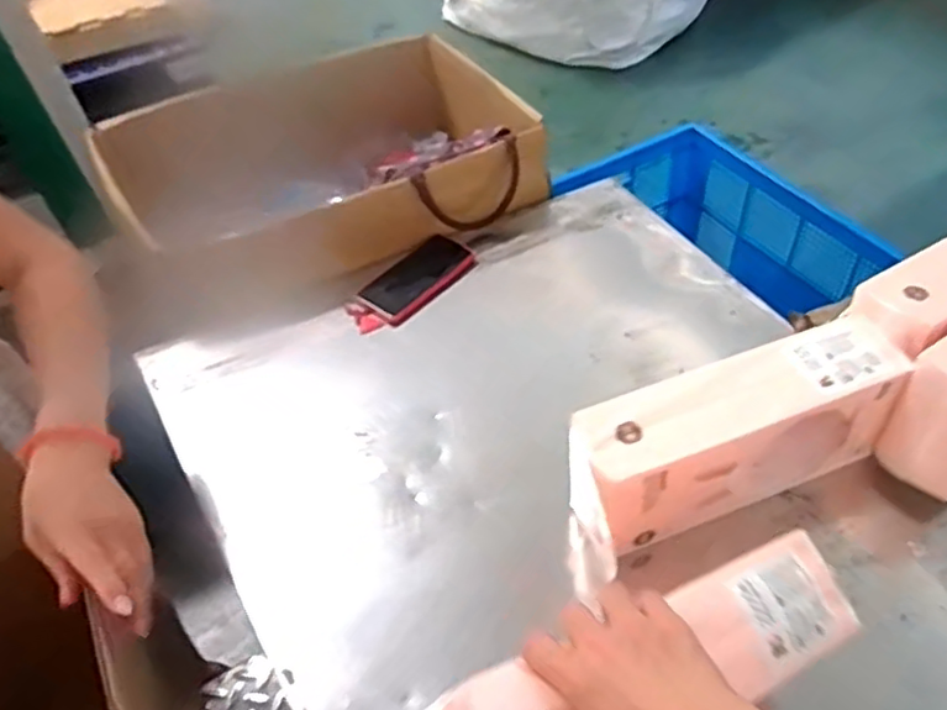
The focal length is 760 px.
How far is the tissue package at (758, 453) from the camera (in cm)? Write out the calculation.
Edge pixels: (568, 555), (914, 367)
True size across the view ≈ 40.3 cm
Size in pixels = √((914 − 568)² + (555 − 367)²) = 394 px
Distance = focal length × true size ÷ size in pixels = 760 × 40.3 ÷ 394 = 77.7 cm
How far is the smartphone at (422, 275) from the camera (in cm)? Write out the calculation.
Edge pixels: (372, 314), (463, 244)
True size across the view ≈ 15.4 cm
Size in pixels = √((463 − 372)² + (314 − 244)²) = 115 px
Distance = focal length × true size ÷ size in pixels = 760 × 15.4 ÷ 115 = 101.8 cm
